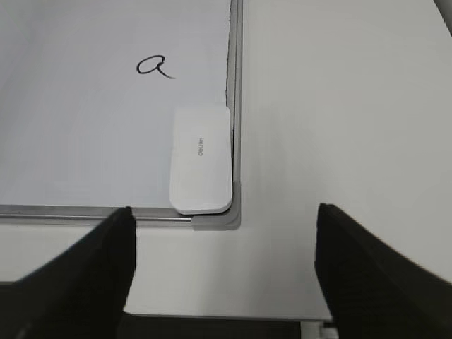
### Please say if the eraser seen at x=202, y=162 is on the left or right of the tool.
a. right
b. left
b

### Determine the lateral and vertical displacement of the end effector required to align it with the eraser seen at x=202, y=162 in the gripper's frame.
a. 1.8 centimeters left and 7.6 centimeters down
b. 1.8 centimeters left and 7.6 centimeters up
a

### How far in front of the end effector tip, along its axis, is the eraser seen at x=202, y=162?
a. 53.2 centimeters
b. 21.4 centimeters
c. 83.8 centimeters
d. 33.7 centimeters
b

